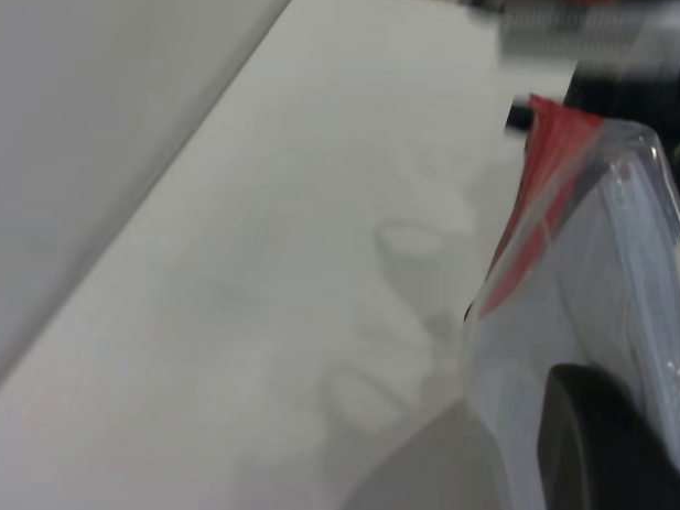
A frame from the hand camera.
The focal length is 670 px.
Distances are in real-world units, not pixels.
Q1. distance between point (157, 178) and point (121, 321)? Use a full sentence.
A1. Taking depth into account, point (157, 178) and point (121, 321) are 0.132 m apart.

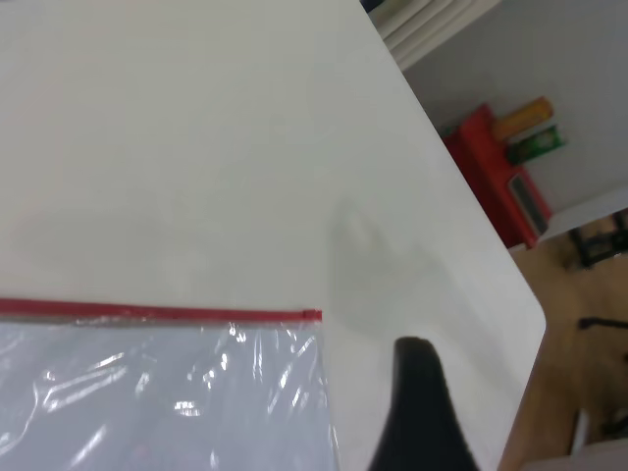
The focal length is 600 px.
Q2. distance between the red zipper at (147, 311) and the red box at (490, 167)? Use a full sentence.
A2. Taking depth into account, the red zipper at (147, 311) and the red box at (490, 167) are 1.728 m apart.

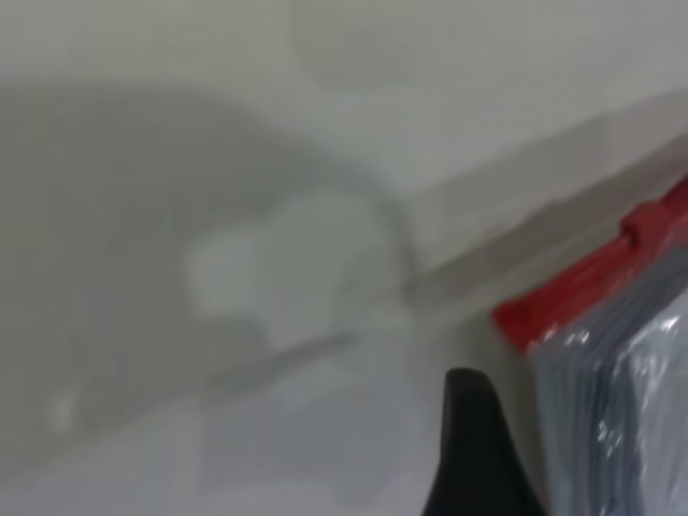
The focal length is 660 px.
Q3. distance between point (496, 128) and point (384, 173)? Use a full sentence.
A3. Taking depth into account, point (496, 128) and point (384, 173) are 0.039 m apart.

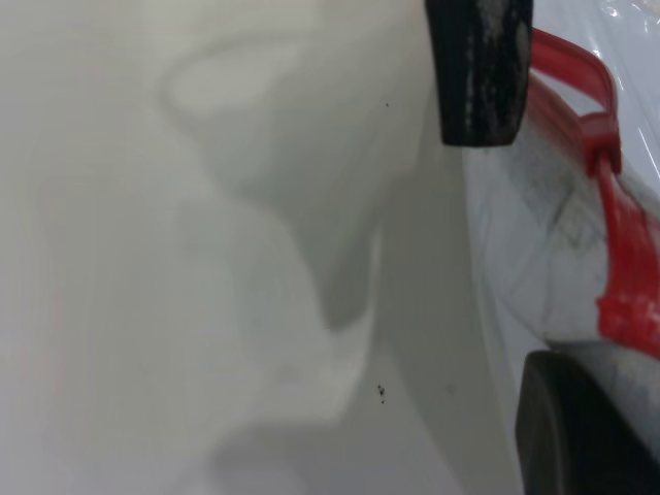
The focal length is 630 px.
Q4. distance between point (87, 79) and point (372, 257)? Use a full sentence.
A4. Taking depth into account, point (87, 79) and point (372, 257) are 0.163 m apart.

